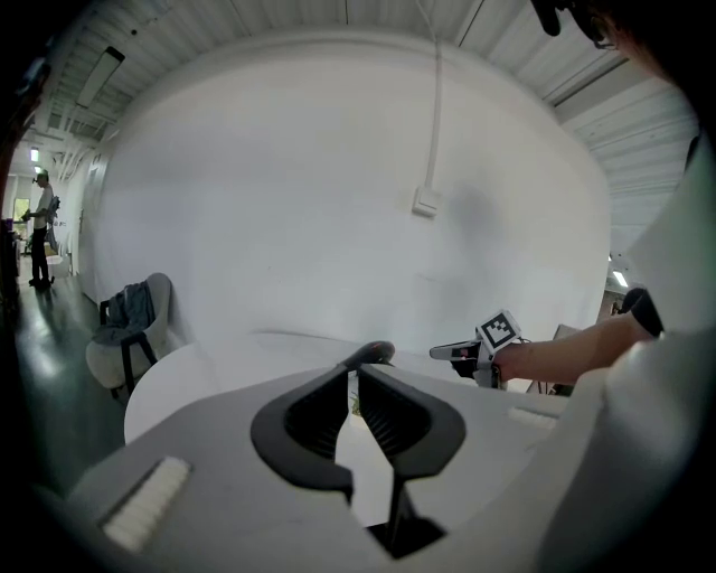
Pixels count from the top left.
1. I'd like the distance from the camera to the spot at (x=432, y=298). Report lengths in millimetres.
619 millimetres
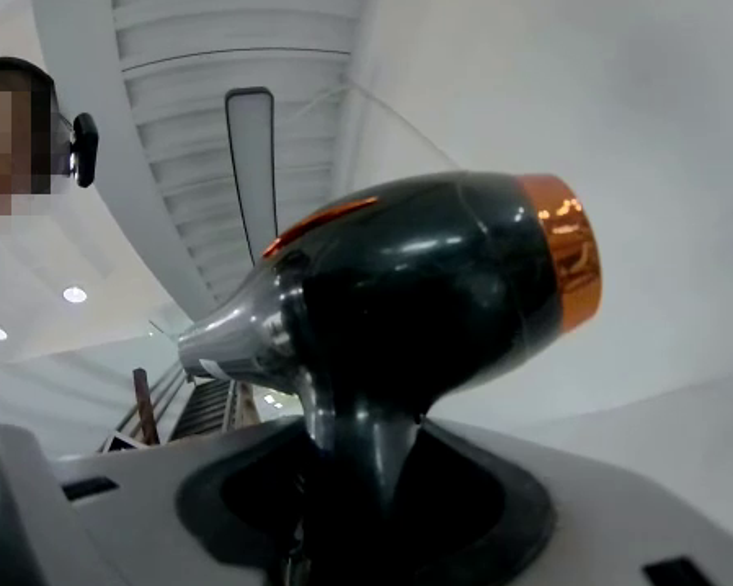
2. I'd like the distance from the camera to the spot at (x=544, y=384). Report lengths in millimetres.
656 millimetres
